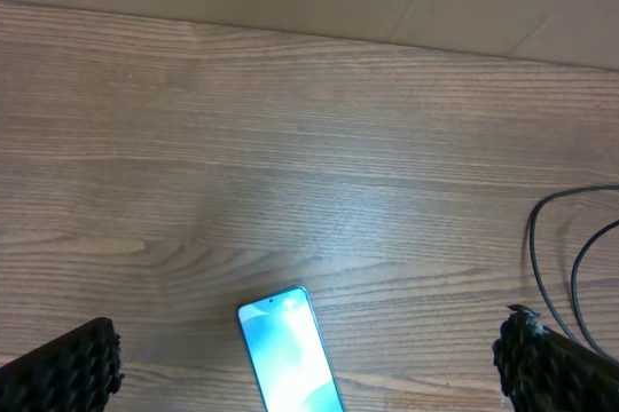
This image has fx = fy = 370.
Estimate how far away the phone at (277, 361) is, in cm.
38.0
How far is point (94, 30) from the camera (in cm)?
41.7
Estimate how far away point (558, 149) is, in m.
0.45
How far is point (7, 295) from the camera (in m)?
0.37
